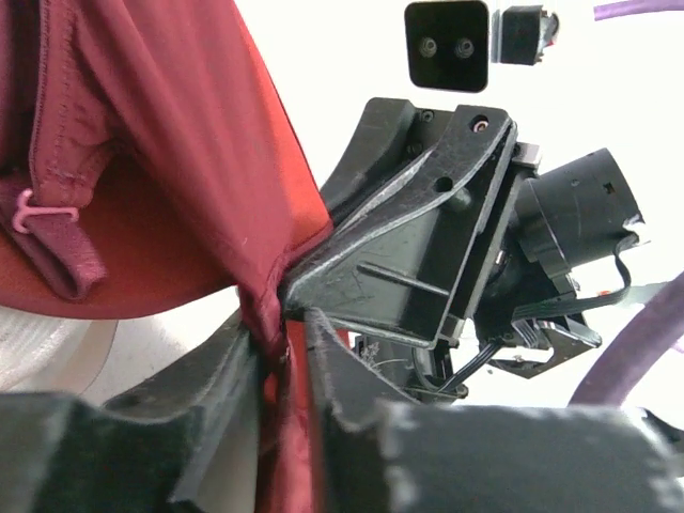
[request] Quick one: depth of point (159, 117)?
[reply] 9 centimetres
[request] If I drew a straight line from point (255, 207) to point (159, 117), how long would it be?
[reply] 4 centimetres
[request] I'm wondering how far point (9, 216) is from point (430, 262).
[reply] 15 centimetres
